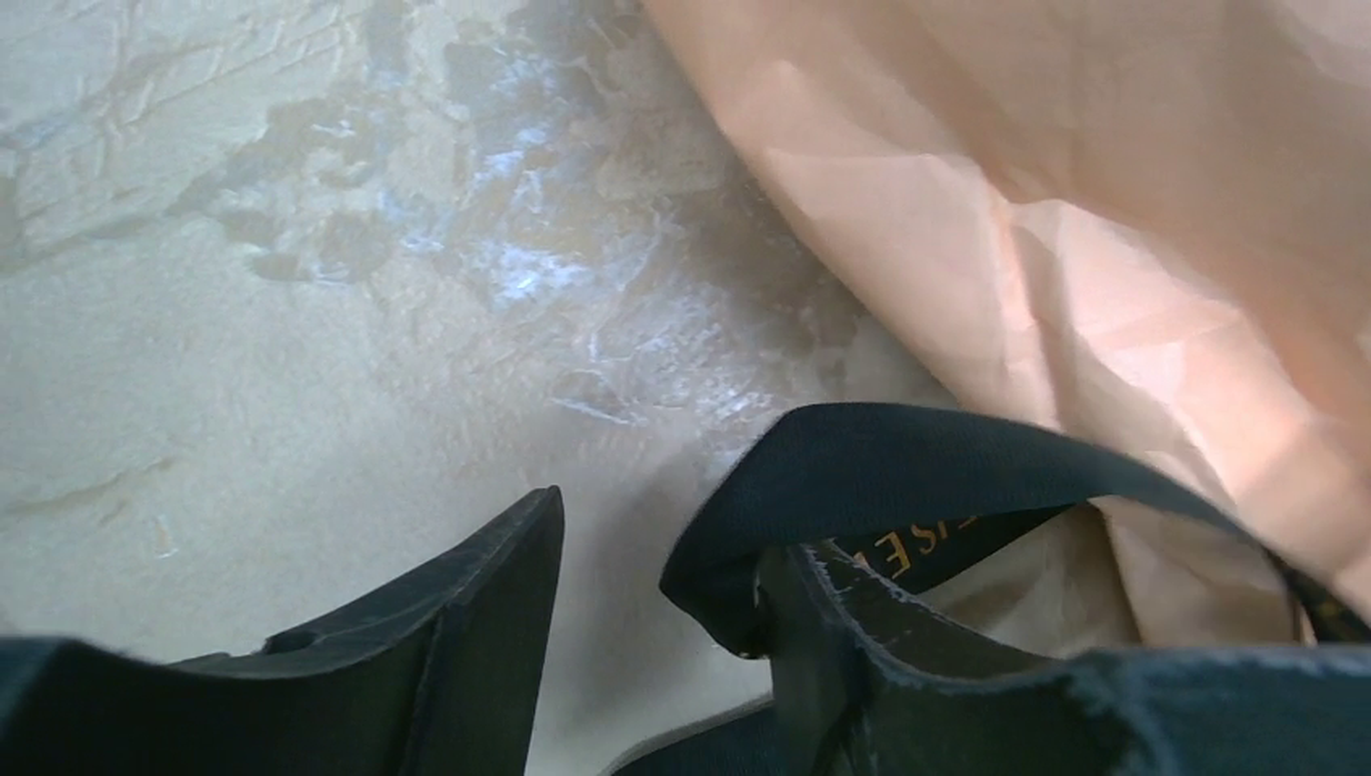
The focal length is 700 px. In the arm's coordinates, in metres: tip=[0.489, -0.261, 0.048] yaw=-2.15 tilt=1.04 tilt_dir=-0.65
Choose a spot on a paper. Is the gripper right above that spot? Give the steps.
Paper: at (1064, 170)
Spot straight below the gripper: (651, 509)
Error right in the image ≈ 0.073 m
Error up in the image ≈ 0.062 m
Image right, in the arm's axes = (cos(yaw), sin(yaw)) = (cos(-2.15), sin(-2.15)) = (-0.547, -0.837)
Image up, in the arm's axes = (-sin(yaw), cos(yaw)) = (0.837, -0.547)
Move = error right × image right + error up × image up = 0.073 × (-0.547, -0.837) + 0.062 × (0.837, -0.547) = (0.012, -0.095) m
New position = tip + move = (0.489, -0.261) + (0.012, -0.095) = (0.501, -0.356) m
Distance to move = √(0.012² + (-0.095)²) = 0.096 m
Lined up (within 0.02 m)? 0.096 ≥ 0.02, so no
